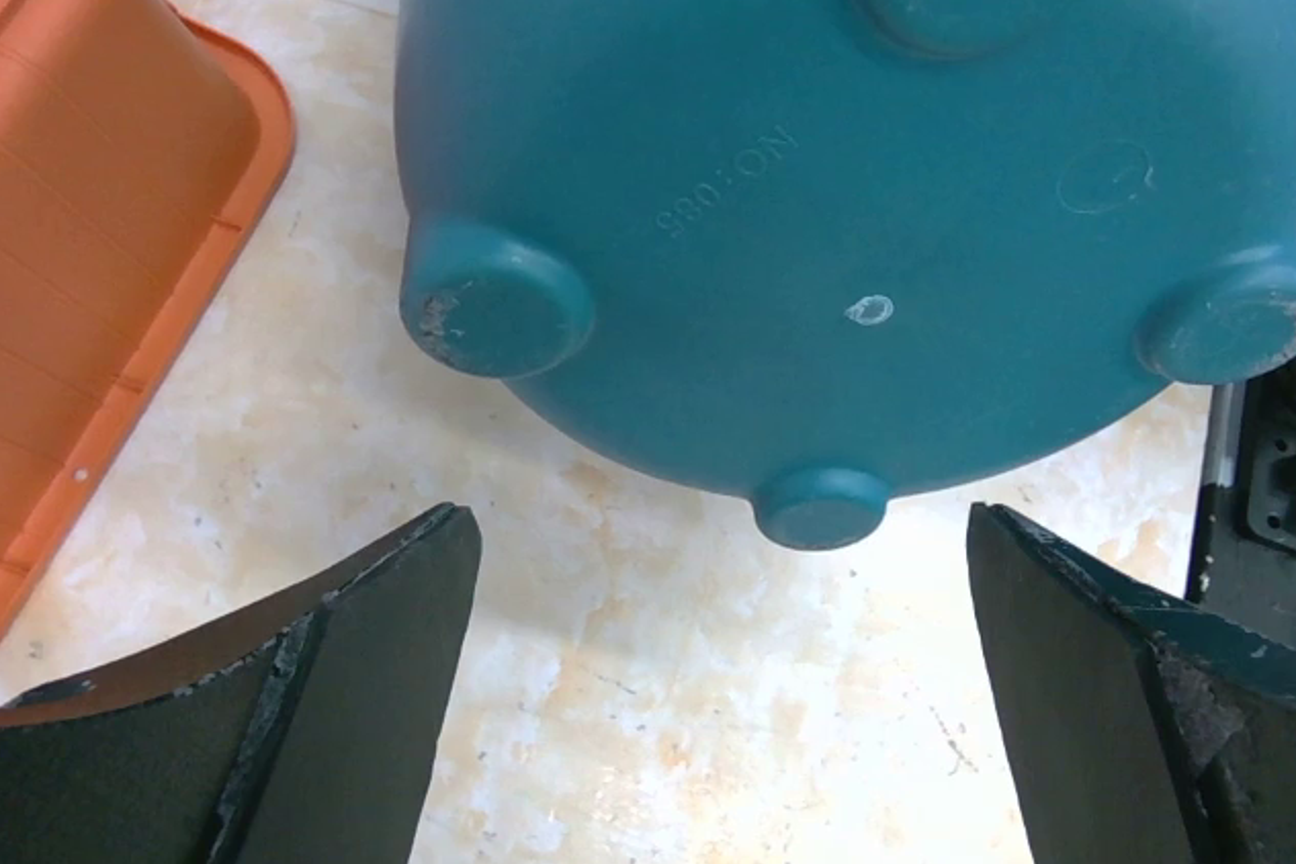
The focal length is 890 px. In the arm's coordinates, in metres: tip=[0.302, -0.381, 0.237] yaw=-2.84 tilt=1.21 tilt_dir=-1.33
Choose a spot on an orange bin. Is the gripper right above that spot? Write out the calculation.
Orange bin: at (68, 132)
Spot straight below the gripper: (627, 638)
Error right in the image ≈ -0.193 m
Error up in the image ≈ 0.149 m
Image right, in the arm's axes = (cos(yaw), sin(yaw)) = (cos(-2.84), sin(-2.84)) = (-0.955, -0.297)
Image up, in the arm's axes = (-sin(yaw), cos(yaw)) = (0.297, -0.955)
Move = error right × image right + error up × image up = -0.193 × (-0.955, -0.297) + 0.149 × (0.297, -0.955) = (0.229, -0.085) m
New position = tip + move = (0.302, -0.381) + (0.229, -0.085) = (0.531, -0.466) m
Length of the move = √(0.229² + (-0.085)²) = 0.244 m
Lined up (within 0.02 m)? 0.244 ≥ 0.02, so no
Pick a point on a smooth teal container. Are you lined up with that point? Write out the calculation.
Smooth teal container: at (865, 179)
Spot straight below the gripper: (627, 638)
Error right in the image ≈ 0.020 m
Error up in the image ≈ 0.054 m
Image right, in the arm's axes = (cos(yaw), sin(yaw)) = (cos(-2.84), sin(-2.84)) = (-0.955, -0.297)
Image up, in the arm's axes = (-sin(yaw), cos(yaw)) = (0.297, -0.955)
Move = error right × image right + error up × image up = 0.020 × (-0.955, -0.297) + 0.054 × (0.297, -0.955) = (-0.003, -0.058) m
New position = tip + move = (0.302, -0.381) + (-0.003, -0.058) = (0.299, -0.439) m
Length of the move = √((-0.003)² + (-0.058)²) = 0.058 m
Lined up (within 0.02 m)? 0.058 ≥ 0.02, so no
